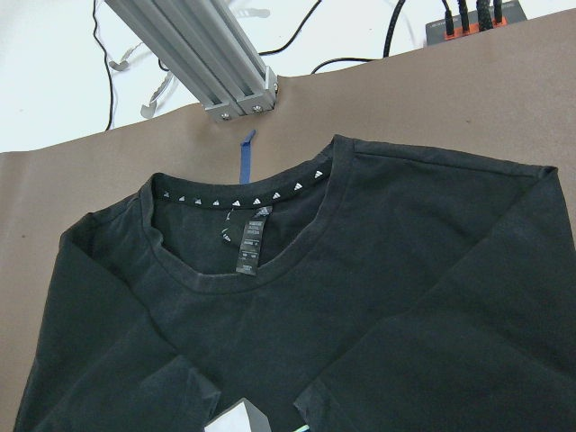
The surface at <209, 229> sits 0.358m from the camera.
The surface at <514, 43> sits 0.316m from the camera.
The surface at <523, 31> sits 0.317m from the camera.
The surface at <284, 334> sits 0.300m from the camera.
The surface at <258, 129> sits 0.379m from the camera.
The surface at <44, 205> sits 0.466m from the camera.
